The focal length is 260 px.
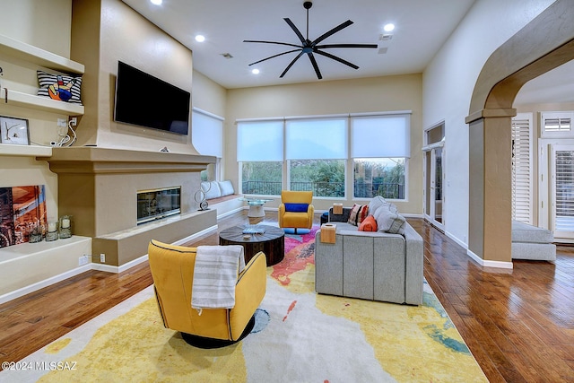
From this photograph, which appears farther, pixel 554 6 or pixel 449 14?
pixel 449 14

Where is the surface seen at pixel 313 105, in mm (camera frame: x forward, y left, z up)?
(7773, -804, 2616)

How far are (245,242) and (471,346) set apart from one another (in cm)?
256

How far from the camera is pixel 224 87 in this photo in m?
8.26

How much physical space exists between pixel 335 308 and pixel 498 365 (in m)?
1.28

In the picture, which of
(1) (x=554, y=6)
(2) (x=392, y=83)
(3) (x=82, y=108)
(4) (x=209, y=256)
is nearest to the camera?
(4) (x=209, y=256)

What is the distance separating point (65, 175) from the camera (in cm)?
361

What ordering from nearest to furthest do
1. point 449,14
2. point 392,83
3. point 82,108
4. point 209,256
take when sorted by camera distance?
point 209,256
point 82,108
point 449,14
point 392,83

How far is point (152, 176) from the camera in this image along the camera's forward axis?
447cm

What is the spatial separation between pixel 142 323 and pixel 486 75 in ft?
17.1

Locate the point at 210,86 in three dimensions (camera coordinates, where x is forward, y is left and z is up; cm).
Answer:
(750, 225, 308)

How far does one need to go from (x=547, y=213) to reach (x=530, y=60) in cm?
381

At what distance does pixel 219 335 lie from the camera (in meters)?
1.90

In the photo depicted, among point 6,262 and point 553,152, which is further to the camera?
point 553,152

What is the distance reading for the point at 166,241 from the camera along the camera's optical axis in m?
4.39

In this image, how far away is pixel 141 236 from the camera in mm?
3850

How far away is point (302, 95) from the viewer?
7.84 metres

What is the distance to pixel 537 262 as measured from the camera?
12.7ft

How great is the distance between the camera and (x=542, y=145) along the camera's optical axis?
198 inches

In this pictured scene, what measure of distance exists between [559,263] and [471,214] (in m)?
1.39

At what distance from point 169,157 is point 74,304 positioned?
8.18ft

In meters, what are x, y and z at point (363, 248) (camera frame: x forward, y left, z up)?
(2.69, -0.81, -0.59)

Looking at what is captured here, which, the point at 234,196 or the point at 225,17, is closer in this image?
the point at 225,17
